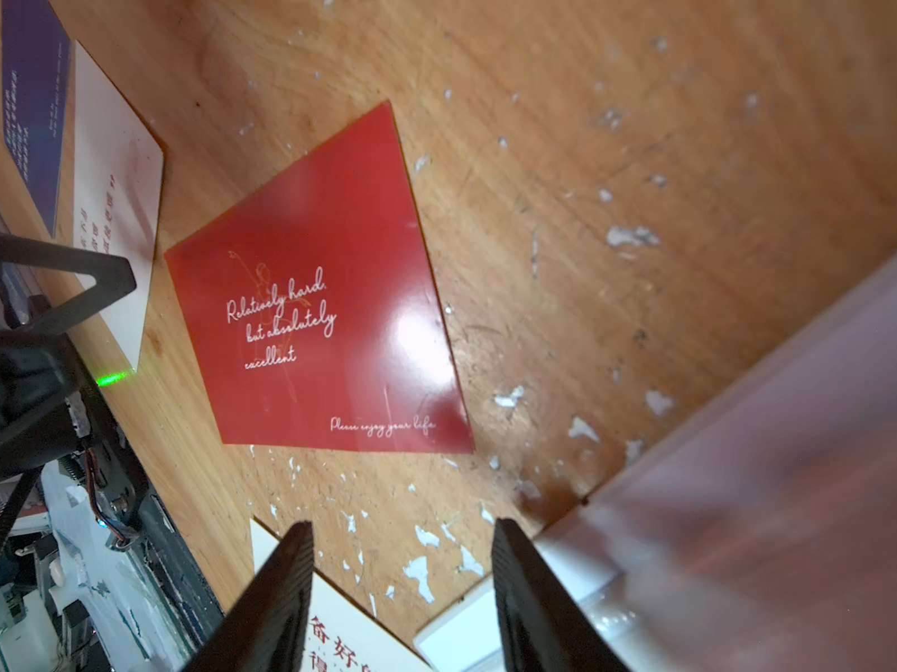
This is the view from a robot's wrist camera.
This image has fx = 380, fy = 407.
Question: hmm, the white card located at x=119, y=152... left of my hand or right?
Answer: left

Question: What is the projected distance from the fingertips to the navy blue card located at x=36, y=50 along the approach direction, in millimeters?
Answer: 202 mm from the fingertips.

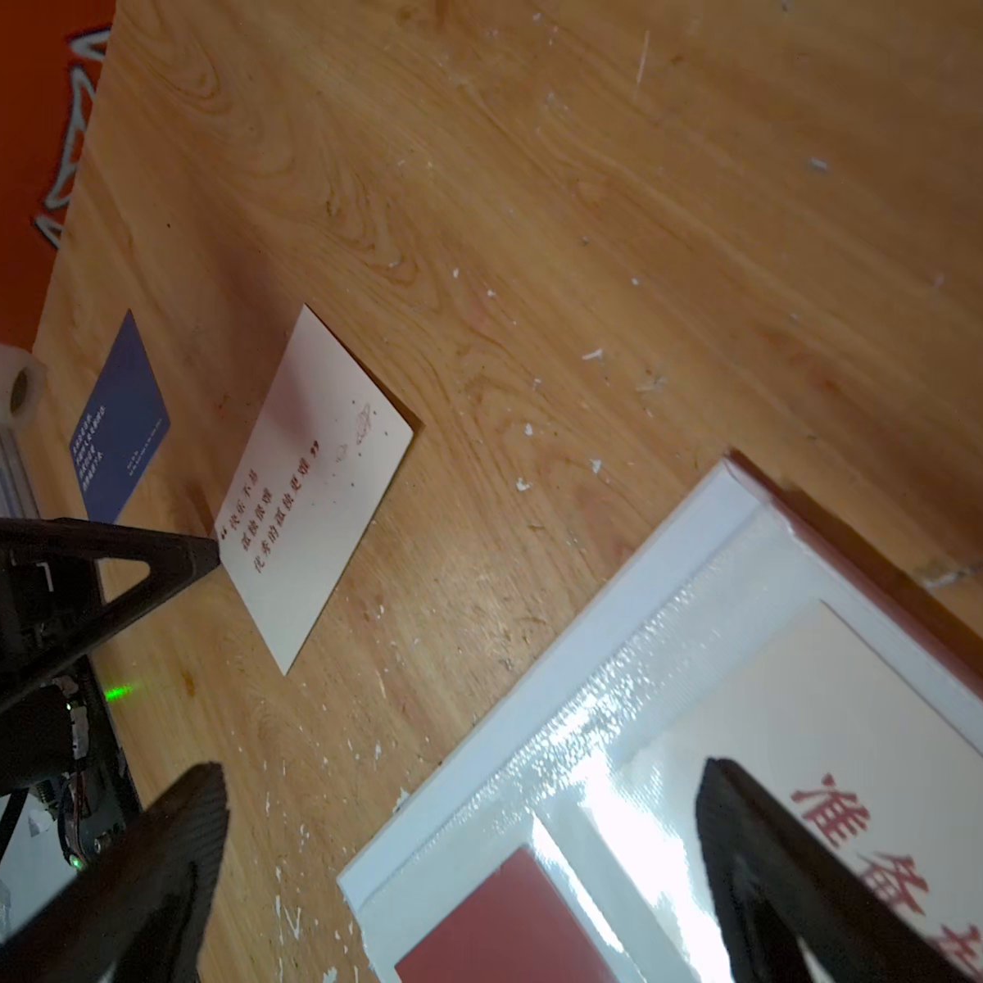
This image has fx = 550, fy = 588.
Question: hmm, the navy blue card... left of my hand or right?
Answer: left

Question: What is the projected distance from the fingertips to the navy blue card along the approach direction, in millimeters?
Answer: 301 mm from the fingertips.

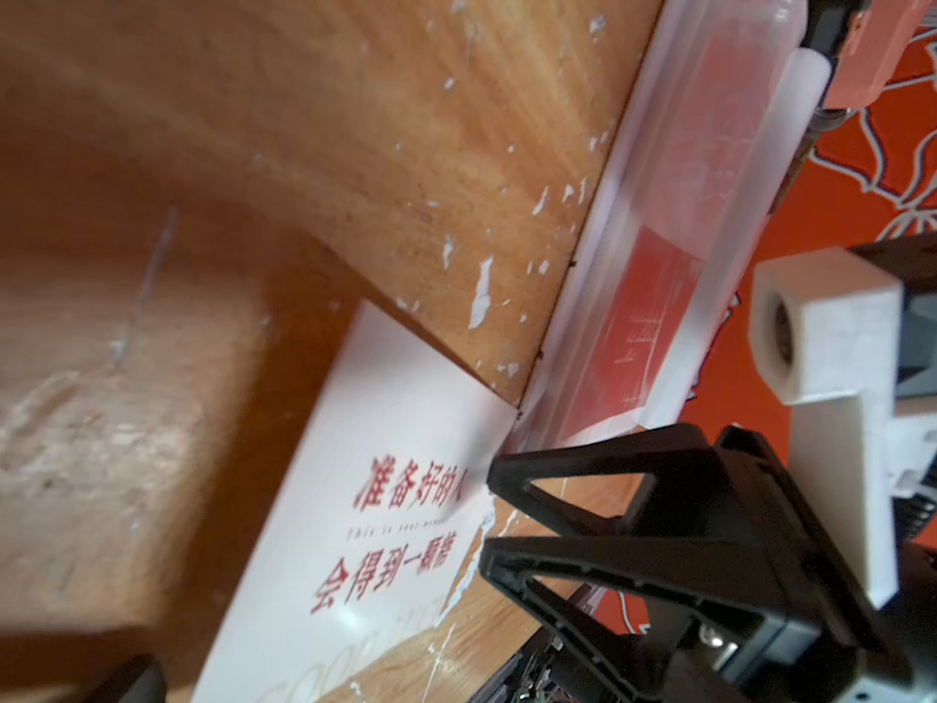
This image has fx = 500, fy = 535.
Question: What is the projected distance from the fingertips to the white card along the approach direction, in millimeters?
Answer: 52 mm from the fingertips.

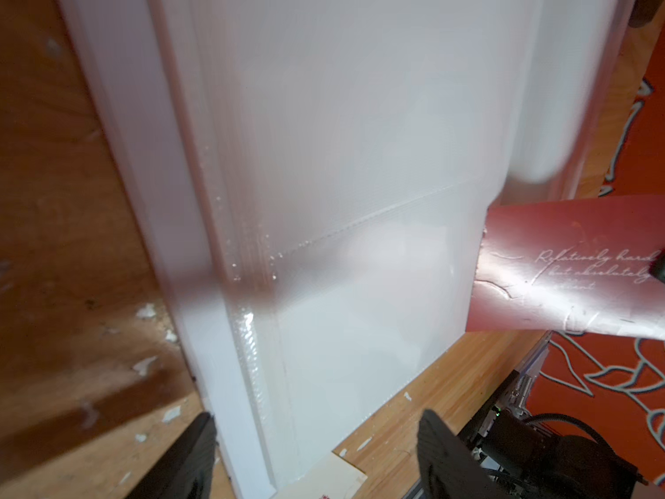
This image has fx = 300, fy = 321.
Question: What is the projected distance from the fingertips to the red card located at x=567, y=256 along the approach direction, in millimeters?
Answer: 100 mm from the fingertips.

